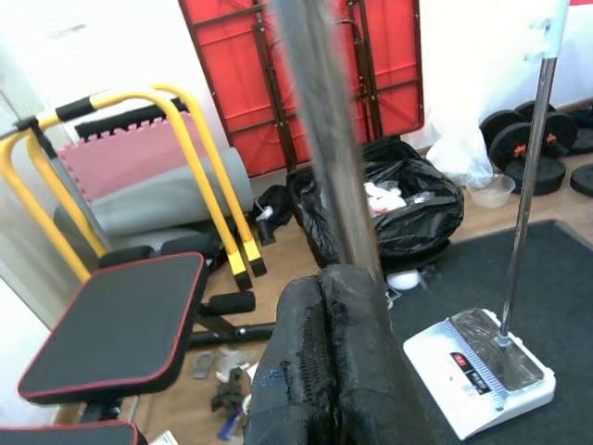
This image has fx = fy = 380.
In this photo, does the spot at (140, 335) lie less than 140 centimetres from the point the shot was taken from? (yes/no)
Yes
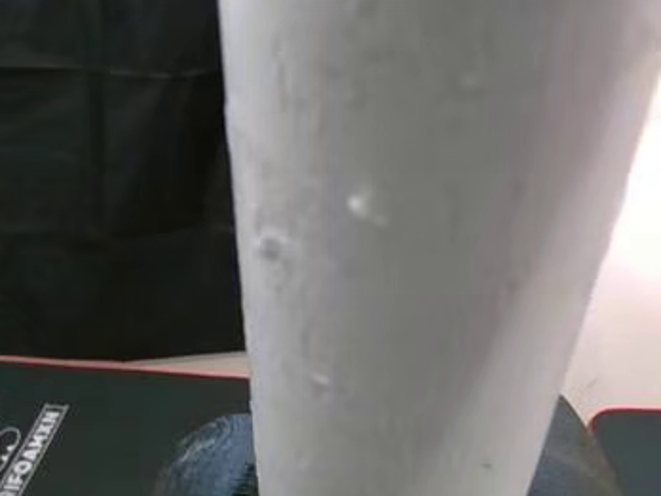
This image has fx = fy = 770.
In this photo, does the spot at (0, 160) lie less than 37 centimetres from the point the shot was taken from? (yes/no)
No
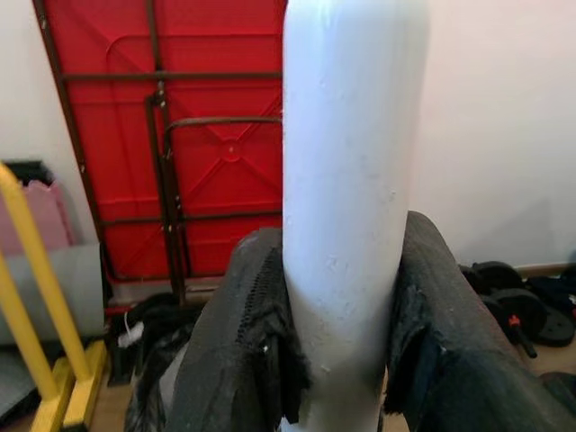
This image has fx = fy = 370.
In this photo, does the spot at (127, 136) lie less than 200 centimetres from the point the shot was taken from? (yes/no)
Yes
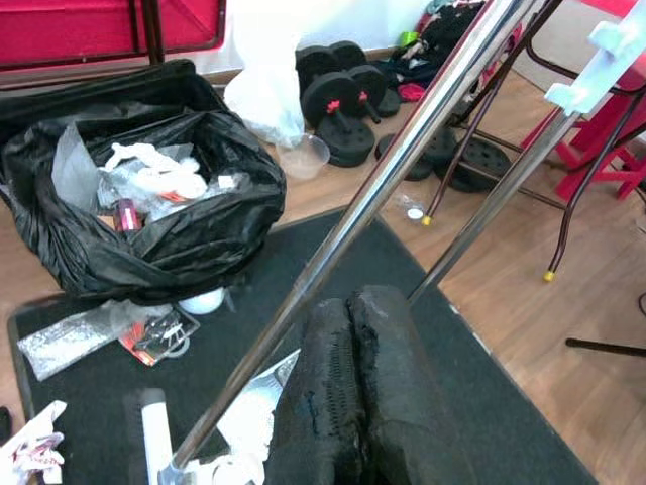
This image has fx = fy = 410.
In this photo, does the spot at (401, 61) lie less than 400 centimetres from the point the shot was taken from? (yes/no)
Yes
